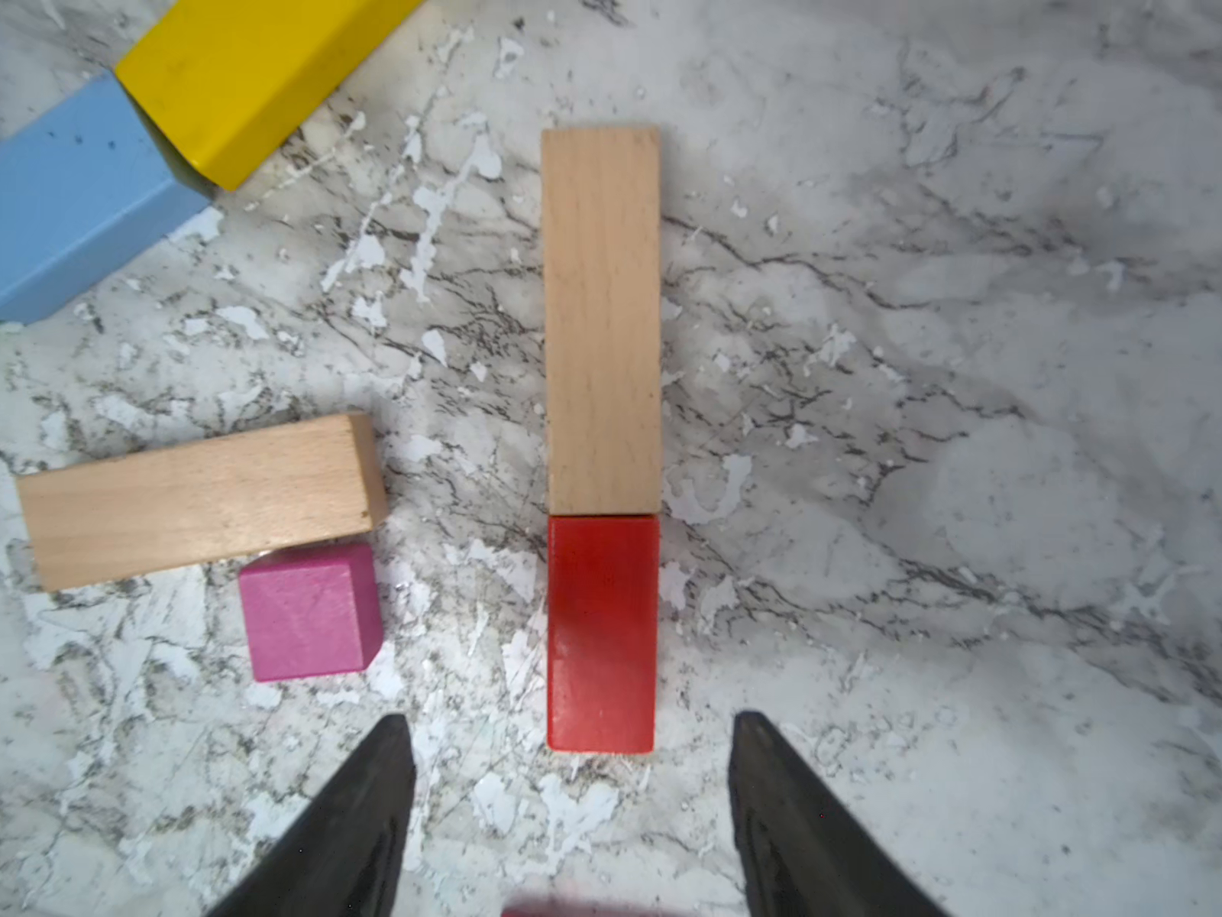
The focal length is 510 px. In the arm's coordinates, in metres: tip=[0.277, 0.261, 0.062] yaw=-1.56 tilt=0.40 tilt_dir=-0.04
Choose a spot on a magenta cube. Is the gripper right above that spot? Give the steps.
Magenta cube: pixel (311, 603)
Spot straight below the gripper: (557, 649)
Error right in the picture ~ -0.064 m
Error up in the picture ~ 0.012 m
Picture right, in the arm's axes = (cos(yaw), sin(yaw)) = (cos(-1.56), sin(-1.56)) = (0.011, -1.000)
Picture up, in the arm's axes = (-sin(yaw), cos(yaw)) = (1.000, 0.011)
Move = error right * picture right + error up * picture up = -0.064 * (0.011, -1.000) + 0.012 * (1.000, 0.011) = (0.011, 0.064) m
Target = tip + move = (0.277, 0.261) + (0.011, 0.064) = (0.288, 0.325) m
Length of the move = sqrt(0.011**2 + 0.064**2) = 0.065 m
Lined up (within 0.02 m)? 0.065 >= 0.02, so no
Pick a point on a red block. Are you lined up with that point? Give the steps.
Red block: pixel (602, 549)
Spot straight below the gripper: (557, 649)
Error right in the picture ~ 0.012 m
Error up in the picture ~ 0.025 m
Picture right, in the arm's axes = (cos(yaw), sin(yaw)) = (cos(-1.56), sin(-1.56)) = (0.011, -1.000)
Picture up, in the arm's axes = (-sin(yaw), cos(yaw)) = (1.000, 0.011)
Move = error right * picture right + error up * picture up = 0.012 * (0.011, -1.000) + 0.025 * (1.000, 0.011) = (0.025, -0.012) m
Target = tip + move = (0.277, 0.261) + (0.025, -0.012) = (0.302, 0.249) m
Length of the move = sqrt(0.025**2 + (-0.012)**2) = 0.028 m
Lined up (within 0.02 m)? 0.028 >= 0.02, so no
